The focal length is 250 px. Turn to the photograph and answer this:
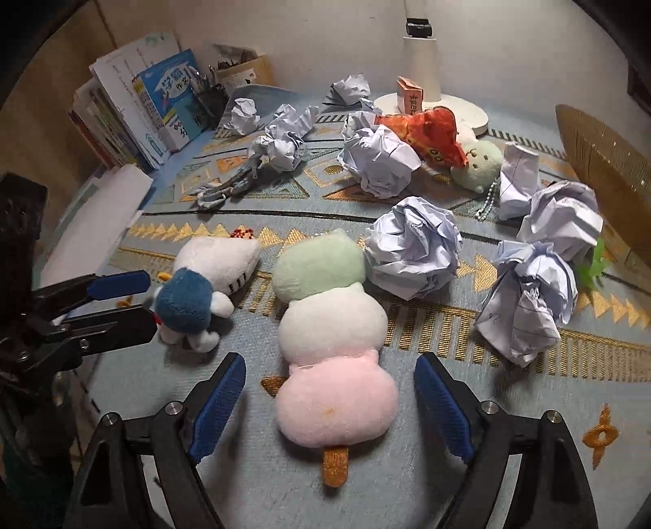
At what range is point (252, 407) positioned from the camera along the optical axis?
123 mm

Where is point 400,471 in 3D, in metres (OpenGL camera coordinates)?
(0.034, -0.088, -0.092)

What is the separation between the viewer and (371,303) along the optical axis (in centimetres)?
11.9

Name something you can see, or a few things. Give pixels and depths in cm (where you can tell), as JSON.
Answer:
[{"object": "woven bowl", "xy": [602, 163]}, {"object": "red-hatted plush", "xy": [448, 138], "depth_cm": 13.5}]

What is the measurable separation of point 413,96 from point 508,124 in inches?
6.98

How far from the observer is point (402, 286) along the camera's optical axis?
12.5cm

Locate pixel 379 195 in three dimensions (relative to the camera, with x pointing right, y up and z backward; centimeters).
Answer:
(3.9, 6.9, -17.7)

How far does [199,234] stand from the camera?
0.21 m

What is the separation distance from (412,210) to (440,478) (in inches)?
5.33

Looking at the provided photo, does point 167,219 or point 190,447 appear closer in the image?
point 190,447

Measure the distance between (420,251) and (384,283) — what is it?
27mm

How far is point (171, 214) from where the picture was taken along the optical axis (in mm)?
251

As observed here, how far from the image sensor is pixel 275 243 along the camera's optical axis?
0.18 m

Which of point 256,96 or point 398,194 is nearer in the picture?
point 398,194

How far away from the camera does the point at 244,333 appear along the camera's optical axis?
0.15 m

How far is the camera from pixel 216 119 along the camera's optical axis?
39.0 cm

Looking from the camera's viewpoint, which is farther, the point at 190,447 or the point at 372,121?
the point at 372,121

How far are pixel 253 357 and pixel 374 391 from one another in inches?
3.04
